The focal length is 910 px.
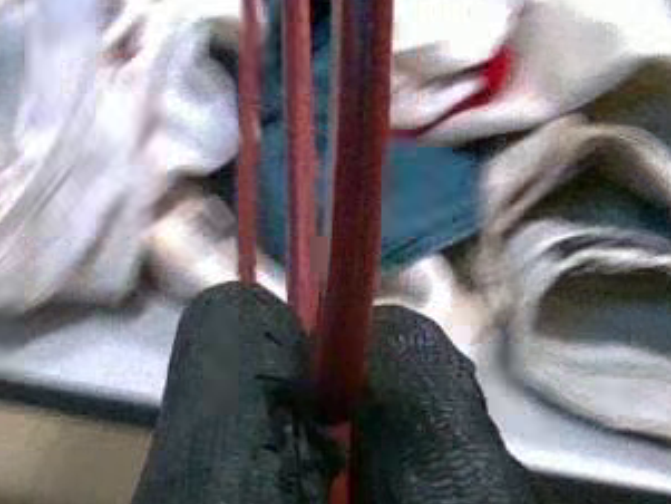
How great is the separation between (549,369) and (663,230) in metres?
0.079

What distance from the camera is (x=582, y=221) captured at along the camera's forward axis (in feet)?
1.212

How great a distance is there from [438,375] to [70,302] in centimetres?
30.2

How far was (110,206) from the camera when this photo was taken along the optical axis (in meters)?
0.316

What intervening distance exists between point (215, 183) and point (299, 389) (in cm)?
29.6

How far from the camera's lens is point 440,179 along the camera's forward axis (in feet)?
1.216

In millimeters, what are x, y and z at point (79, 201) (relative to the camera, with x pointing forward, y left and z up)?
(316, 92, 17)

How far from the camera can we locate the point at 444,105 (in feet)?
1.610

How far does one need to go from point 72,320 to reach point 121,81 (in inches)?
3.74

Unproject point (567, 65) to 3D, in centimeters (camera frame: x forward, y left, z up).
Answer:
(44.3, -10.8, 8.7)

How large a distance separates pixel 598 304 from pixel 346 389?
0.995 feet

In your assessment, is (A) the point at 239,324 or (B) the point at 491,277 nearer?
(A) the point at 239,324

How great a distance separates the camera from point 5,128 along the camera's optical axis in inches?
14.00

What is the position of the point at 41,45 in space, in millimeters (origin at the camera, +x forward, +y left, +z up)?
(335, 112, 78)

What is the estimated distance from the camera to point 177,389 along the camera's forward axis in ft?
0.240

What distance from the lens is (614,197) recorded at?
0.384m

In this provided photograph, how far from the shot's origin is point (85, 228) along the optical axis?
31.3 centimetres

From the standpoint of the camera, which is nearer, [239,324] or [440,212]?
[239,324]

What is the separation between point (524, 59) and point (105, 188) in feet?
0.834

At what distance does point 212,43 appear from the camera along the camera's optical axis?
13.29 inches
